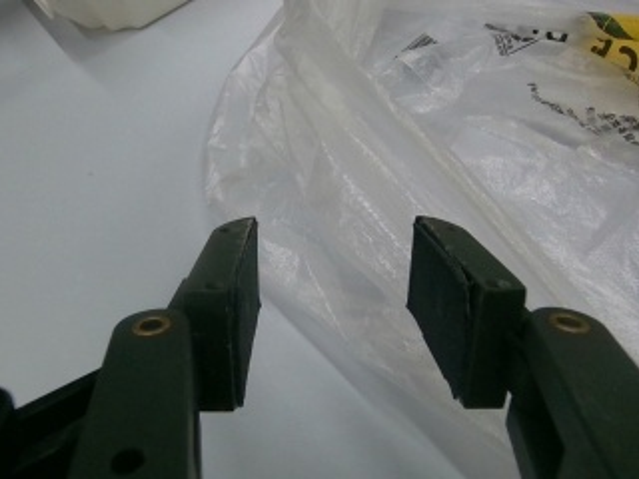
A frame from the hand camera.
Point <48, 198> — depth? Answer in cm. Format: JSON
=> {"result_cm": 23.6}
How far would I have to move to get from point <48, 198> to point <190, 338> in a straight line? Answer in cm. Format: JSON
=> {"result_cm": 21.6}
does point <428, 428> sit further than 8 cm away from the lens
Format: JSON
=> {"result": true}
